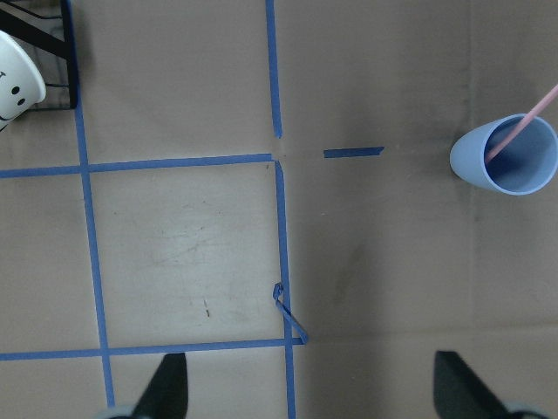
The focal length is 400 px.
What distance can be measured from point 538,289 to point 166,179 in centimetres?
49.2

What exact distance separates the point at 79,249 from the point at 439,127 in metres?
0.47

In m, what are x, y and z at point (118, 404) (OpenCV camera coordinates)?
(-0.219, 0.260, 0.535)

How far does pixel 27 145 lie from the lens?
492 millimetres

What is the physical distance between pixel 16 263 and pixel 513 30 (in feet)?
2.21

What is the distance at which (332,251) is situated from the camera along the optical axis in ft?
1.67

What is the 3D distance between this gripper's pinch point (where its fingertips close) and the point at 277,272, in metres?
0.35

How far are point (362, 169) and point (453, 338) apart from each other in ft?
0.82

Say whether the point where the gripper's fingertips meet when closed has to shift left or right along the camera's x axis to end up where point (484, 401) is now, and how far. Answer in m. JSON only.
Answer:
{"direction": "right", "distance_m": 0.044}

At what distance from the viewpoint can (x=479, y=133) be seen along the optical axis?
41.8cm

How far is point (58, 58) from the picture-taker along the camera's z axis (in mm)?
476

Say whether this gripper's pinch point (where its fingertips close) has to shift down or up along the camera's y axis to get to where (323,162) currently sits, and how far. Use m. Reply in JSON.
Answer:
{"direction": "up", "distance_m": 0.115}

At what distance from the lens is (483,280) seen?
1.691 ft

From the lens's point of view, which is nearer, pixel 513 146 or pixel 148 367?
pixel 513 146

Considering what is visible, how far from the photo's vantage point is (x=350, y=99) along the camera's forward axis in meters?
0.49

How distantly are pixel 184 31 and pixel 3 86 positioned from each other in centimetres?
20.2

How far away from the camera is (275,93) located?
48.6 cm

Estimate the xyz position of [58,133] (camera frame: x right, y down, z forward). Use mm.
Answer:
(-273, -91, 491)

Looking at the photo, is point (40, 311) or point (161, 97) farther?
point (40, 311)

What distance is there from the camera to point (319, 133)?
0.49 metres

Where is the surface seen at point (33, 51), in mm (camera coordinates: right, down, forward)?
(-295, -186, 475)

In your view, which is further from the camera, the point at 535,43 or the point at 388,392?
the point at 388,392

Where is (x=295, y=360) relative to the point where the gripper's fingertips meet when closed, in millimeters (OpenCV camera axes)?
(4, 140, 368)

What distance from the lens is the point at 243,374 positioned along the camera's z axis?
20.88 inches

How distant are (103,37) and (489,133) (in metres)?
0.44
